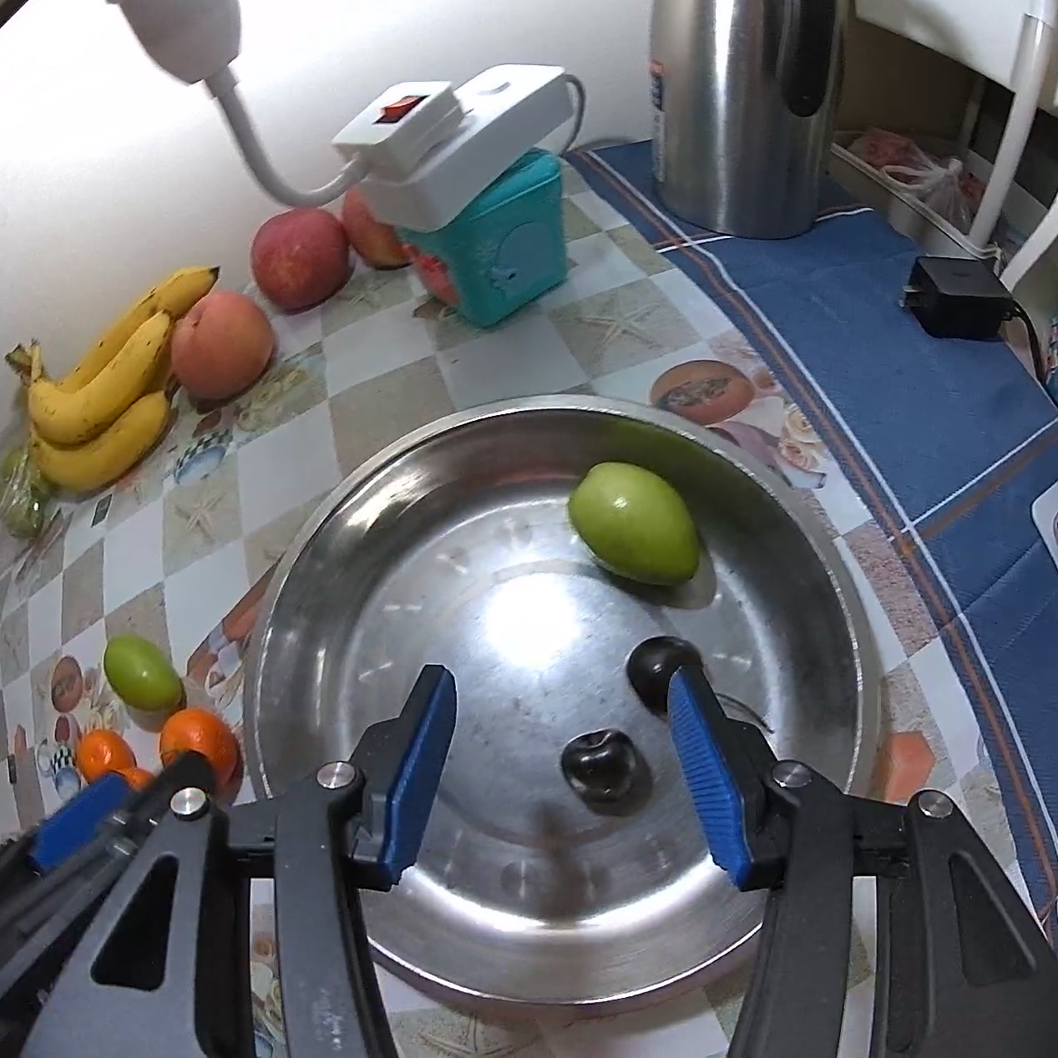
**Out of the green fruit at <636, 524> and the metal bowl, which is closer in?**
the green fruit

**Say how far the green fruit at <636, 524> is from the metal bowl at <446, 550>. Use inches. A rough figure will do.**
3 inches

**length the green fruit at <636, 524> please
Use inches. A rough figure will do.**
2 inches

**is the green fruit at <636, 524> thinner than 1 inch across**
no

